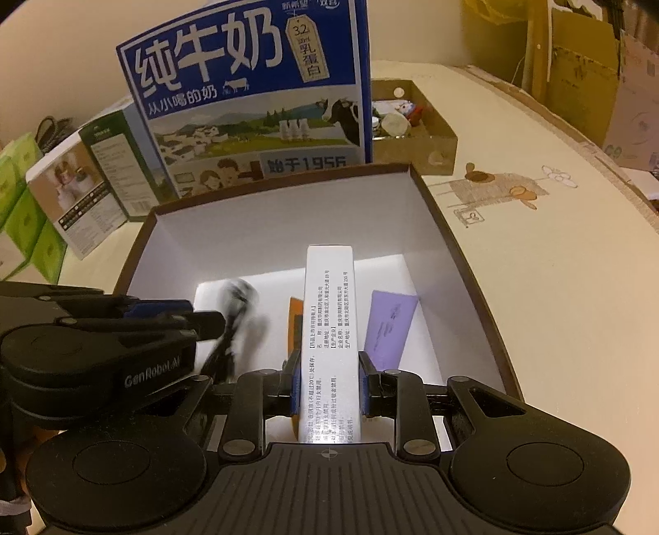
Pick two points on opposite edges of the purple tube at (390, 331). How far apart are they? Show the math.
Real size ~ 3.7 cm
Edges: (367, 328), (407, 334)
Size in pixels = sqrt((407 - 367)**2 + (334 - 328)**2) = 40 px
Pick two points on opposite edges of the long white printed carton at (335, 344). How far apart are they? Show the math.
Real size ~ 2.3 cm
Edges: (301, 344), (358, 344)
Size in pixels = 358 - 301 = 57 px
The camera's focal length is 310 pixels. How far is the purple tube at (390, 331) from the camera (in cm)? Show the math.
Depth = focal length * real size / size in pixels = 310 * 3.7 / 40 = 28.7 cm
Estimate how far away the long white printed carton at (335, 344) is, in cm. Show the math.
Depth = focal length * real size / size in pixels = 310 * 2.3 / 57 = 12.5 cm
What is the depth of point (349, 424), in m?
0.109
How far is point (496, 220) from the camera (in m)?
0.360
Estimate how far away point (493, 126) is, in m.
0.533
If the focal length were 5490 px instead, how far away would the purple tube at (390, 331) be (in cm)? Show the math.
Depth = focal length * real size / size in pixels = 5490 * 3.7 / 40 = 507.8 cm
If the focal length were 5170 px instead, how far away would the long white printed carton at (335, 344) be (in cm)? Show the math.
Depth = focal length * real size / size in pixels = 5170 * 2.3 / 57 = 208.6 cm
